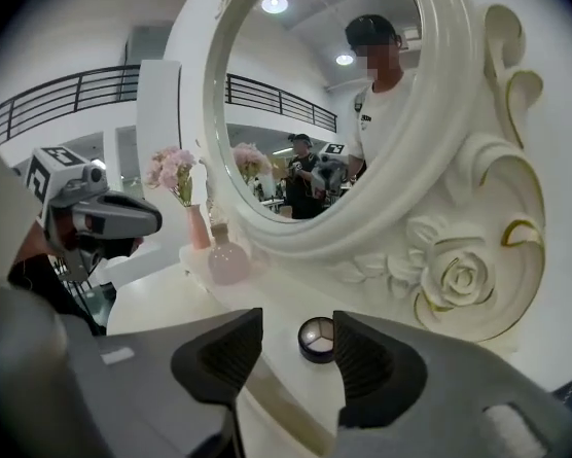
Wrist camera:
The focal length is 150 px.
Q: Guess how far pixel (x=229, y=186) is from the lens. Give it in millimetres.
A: ~354 millimetres
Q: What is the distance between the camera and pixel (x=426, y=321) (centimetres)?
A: ~10.3 centimetres
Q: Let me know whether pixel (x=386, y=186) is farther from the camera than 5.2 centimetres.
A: Yes
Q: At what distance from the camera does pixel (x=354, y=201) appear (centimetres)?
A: ~13.4 centimetres
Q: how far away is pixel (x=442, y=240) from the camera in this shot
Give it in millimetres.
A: ~87 millimetres
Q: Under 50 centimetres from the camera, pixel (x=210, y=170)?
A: Yes
